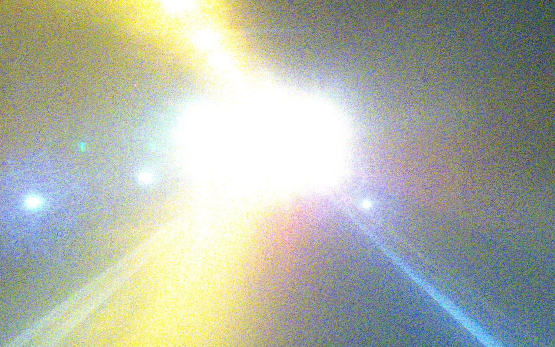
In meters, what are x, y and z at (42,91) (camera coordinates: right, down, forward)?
(-6.04, -2.09, 34.35)

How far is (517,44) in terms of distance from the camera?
1927 cm

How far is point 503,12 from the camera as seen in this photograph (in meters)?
19.8

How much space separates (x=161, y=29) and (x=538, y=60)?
2543 centimetres

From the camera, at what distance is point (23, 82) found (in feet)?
113

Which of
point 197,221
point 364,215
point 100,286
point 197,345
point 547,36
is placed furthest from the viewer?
point 364,215

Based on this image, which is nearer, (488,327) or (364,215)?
(488,327)

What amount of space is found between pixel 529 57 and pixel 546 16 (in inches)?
63.3

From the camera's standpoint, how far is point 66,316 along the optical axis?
38.9ft

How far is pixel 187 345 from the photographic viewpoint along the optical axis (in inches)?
403

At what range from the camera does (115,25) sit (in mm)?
36373

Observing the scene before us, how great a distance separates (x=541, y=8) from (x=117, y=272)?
635 cm

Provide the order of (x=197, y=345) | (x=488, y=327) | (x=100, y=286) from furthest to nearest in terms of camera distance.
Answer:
(x=100, y=286)
(x=488, y=327)
(x=197, y=345)

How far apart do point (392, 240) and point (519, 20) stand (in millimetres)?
4284

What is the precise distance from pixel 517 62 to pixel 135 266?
640cm

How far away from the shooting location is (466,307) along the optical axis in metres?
12.5

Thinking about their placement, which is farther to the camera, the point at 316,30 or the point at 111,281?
the point at 316,30

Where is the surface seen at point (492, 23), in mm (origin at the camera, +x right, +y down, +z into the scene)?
(3367, -2338, 20860)

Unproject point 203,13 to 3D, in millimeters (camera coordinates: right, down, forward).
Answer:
(-2004, -4286, 35888)

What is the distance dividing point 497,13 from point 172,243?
19.9ft

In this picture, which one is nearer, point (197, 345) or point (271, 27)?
point (197, 345)

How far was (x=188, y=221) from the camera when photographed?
1021 inches

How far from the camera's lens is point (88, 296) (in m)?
13.3
